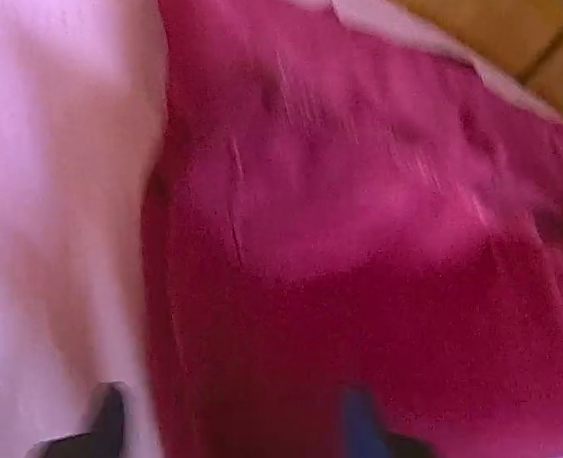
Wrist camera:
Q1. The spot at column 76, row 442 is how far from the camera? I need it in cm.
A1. 8.6 centimeters

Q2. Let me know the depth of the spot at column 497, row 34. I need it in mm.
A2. 731 millimeters

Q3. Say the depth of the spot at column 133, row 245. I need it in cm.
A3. 18.8 centimeters

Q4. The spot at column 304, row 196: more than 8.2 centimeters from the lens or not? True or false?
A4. True

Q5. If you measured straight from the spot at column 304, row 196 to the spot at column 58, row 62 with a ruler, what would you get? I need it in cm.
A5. 13.4 centimeters

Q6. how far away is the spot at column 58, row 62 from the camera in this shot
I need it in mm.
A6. 221 millimeters

